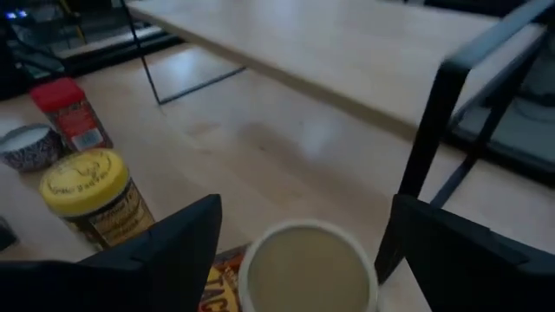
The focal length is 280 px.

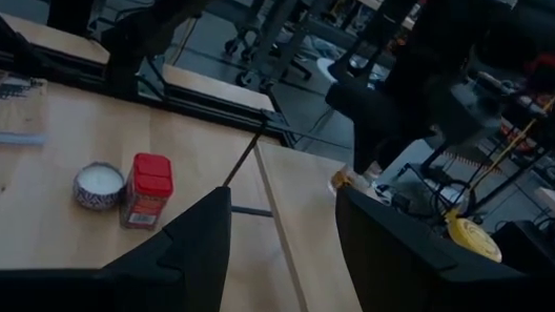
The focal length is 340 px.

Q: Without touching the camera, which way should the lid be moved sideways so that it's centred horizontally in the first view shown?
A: Right.
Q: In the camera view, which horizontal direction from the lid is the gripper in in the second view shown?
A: Right.
